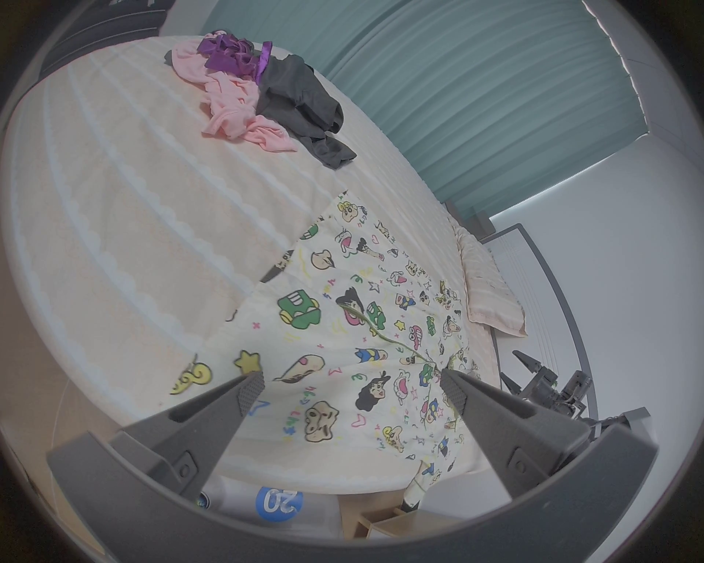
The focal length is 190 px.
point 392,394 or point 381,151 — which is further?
point 381,151

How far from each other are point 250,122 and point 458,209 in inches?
71.56

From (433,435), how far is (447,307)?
0.330 m

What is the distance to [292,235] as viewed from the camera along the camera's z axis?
9.67 inches

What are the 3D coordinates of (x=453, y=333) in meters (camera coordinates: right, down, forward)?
(0.281, 0.142, 0.473)

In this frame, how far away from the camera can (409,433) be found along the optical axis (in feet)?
0.813

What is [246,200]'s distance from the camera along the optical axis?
0.214 meters

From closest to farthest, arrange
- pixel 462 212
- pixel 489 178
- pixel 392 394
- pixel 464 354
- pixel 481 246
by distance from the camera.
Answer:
pixel 392 394 < pixel 464 354 < pixel 481 246 < pixel 489 178 < pixel 462 212

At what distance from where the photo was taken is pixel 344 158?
39.5 centimetres

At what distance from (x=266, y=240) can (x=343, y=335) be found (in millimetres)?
152

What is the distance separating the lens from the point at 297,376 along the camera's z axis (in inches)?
6.83

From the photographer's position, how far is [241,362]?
5.61 inches

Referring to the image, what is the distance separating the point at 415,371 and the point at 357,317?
163mm

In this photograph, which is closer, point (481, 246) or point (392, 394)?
point (392, 394)

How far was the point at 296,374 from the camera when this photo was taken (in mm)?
174

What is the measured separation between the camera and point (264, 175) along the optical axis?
0.248m

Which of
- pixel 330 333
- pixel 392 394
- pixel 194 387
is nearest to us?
pixel 194 387

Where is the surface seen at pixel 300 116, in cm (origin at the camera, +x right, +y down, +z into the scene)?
(-10.6, -34.9, 31.4)

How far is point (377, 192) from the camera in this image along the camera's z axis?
486mm

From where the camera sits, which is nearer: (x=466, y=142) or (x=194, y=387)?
(x=194, y=387)

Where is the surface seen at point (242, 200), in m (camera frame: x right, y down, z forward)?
(-0.138, -0.102, 0.209)

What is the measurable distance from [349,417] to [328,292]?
0.519 ft

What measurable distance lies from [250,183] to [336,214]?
146 millimetres
